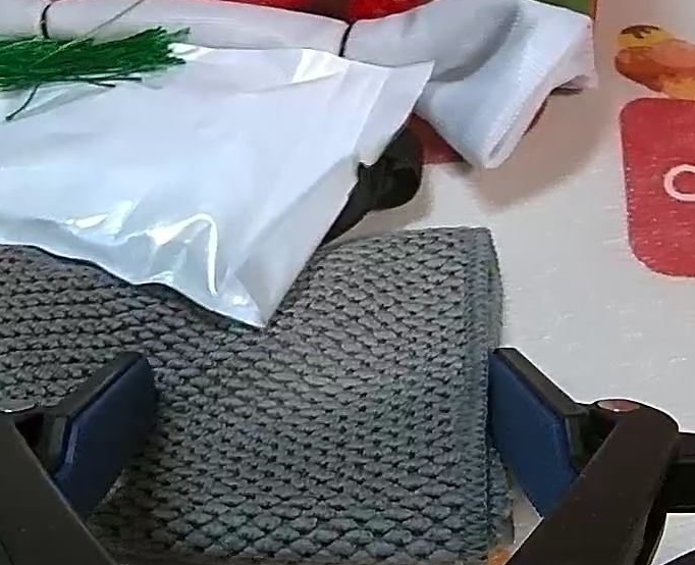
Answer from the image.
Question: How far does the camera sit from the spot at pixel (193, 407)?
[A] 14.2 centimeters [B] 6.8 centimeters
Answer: A

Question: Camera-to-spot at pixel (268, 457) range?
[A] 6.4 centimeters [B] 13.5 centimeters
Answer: B

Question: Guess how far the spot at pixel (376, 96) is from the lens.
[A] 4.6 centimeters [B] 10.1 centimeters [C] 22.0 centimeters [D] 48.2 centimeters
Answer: C

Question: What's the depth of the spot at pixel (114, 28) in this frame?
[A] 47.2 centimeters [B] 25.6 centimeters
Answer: B

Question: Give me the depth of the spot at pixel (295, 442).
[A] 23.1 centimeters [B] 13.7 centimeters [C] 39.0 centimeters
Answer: B

